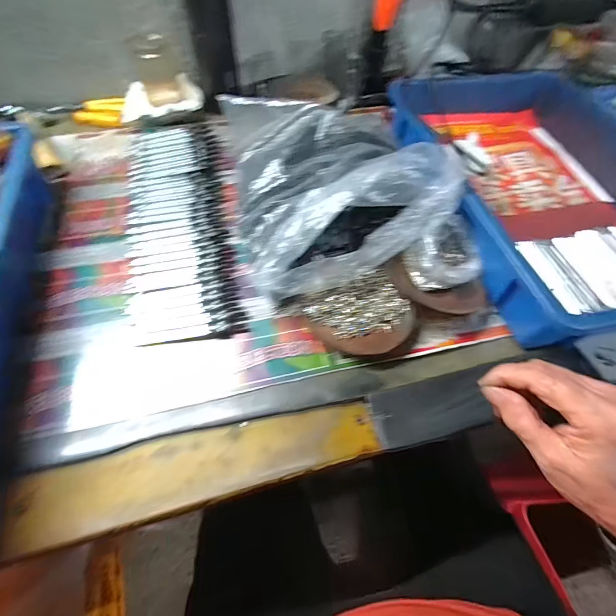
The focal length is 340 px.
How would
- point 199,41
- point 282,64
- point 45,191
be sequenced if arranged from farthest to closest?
point 282,64 → point 199,41 → point 45,191

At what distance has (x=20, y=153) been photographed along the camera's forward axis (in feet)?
1.252

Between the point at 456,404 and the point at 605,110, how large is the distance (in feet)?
1.723

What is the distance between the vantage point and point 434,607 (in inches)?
12.23

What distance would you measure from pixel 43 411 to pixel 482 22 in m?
0.884

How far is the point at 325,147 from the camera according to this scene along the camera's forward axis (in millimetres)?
415

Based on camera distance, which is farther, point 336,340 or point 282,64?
point 282,64

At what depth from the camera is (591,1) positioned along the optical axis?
56.7 centimetres

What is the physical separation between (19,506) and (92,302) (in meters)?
0.192

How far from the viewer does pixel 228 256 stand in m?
0.399

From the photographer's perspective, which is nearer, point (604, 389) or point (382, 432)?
point (604, 389)

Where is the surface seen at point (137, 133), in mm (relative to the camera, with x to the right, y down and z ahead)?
(-258, -264, 515)

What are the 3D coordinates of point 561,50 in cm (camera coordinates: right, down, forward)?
(40.6, -41.3, 54.6)

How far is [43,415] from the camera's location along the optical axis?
0.305 m

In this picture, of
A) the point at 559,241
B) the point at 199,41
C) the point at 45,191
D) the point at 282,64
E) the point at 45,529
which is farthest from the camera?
the point at 282,64

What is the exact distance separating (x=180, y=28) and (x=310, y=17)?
209mm

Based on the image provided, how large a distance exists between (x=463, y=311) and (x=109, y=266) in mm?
399

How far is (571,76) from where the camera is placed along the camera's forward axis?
1.947 feet

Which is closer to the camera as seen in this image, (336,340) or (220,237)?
(336,340)

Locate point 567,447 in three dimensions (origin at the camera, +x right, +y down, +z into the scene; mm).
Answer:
(161, 86, 211)

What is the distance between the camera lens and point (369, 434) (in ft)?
0.974

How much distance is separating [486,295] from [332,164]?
232mm

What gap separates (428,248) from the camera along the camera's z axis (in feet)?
1.187
